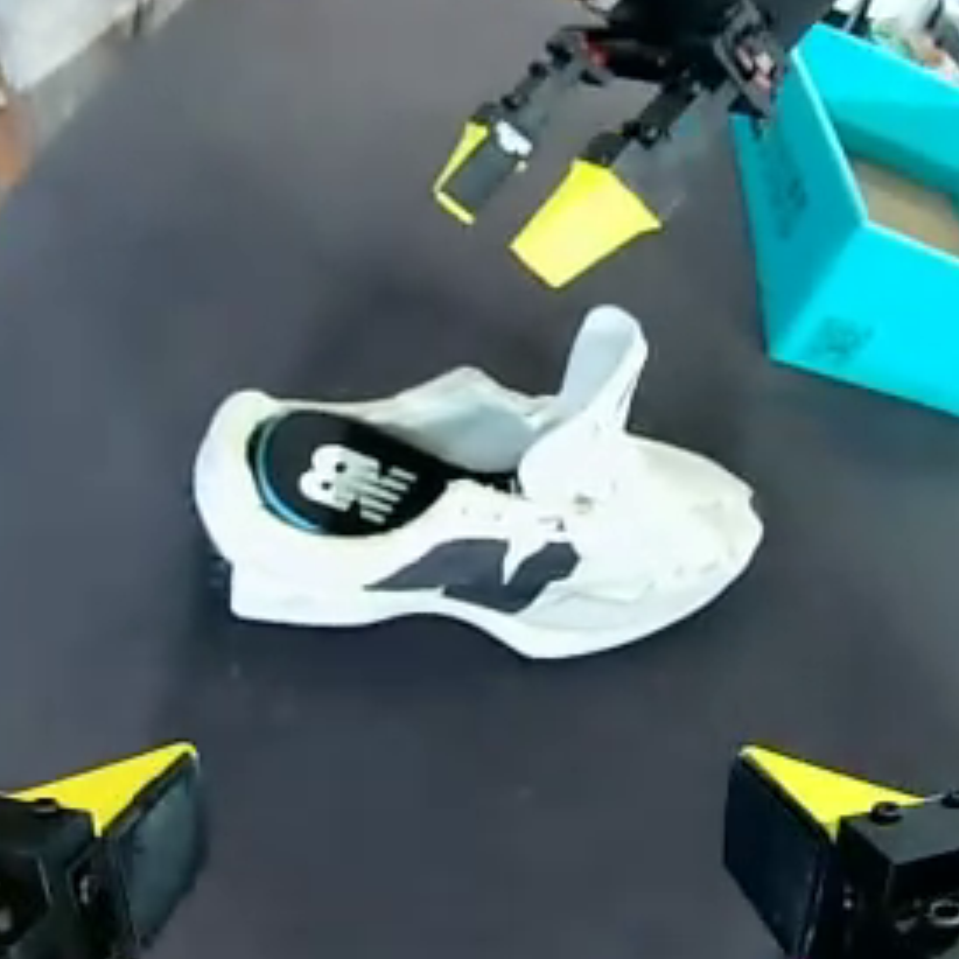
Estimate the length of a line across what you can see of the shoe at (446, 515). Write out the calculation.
Real size ≈ 24.8 cm
Edges: (230, 568), (700, 455)
Size in pixels = sqrt((700 - 230)^2 + (568 - 455)^2) = 483 px
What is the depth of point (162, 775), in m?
0.09
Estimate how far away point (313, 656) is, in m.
0.36
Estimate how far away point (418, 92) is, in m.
0.63
